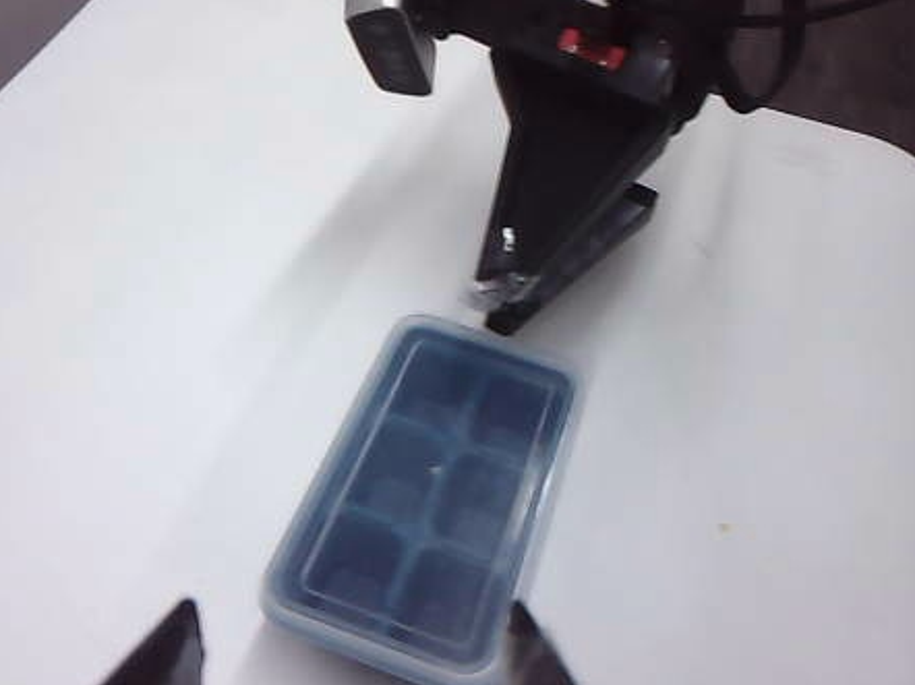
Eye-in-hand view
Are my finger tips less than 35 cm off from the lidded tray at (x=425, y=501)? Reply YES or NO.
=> YES
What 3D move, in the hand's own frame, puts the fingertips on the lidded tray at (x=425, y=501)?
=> 0.3 cm right, then 12.6 cm down, then 14.6 cm forward
